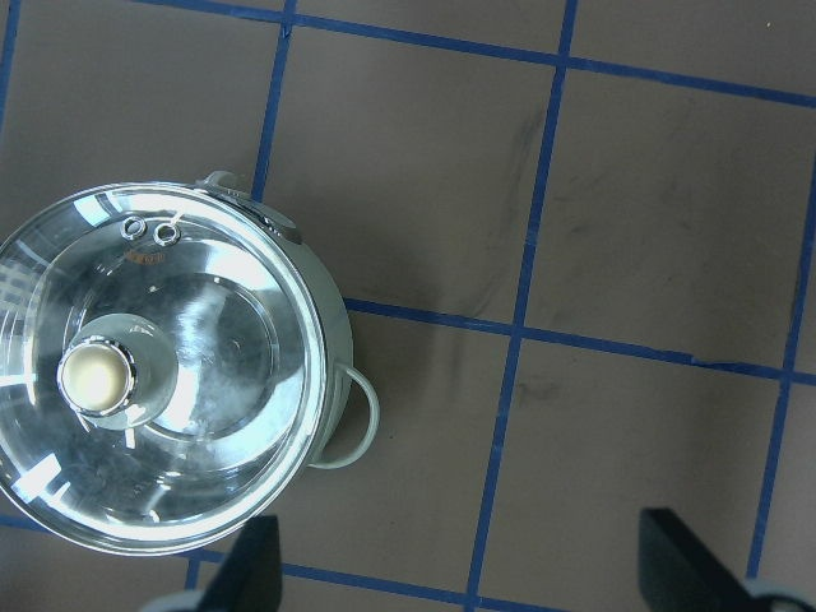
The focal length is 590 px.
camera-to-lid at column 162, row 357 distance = 34.9 cm
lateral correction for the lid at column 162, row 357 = left
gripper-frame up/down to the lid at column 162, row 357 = up 1.0 cm
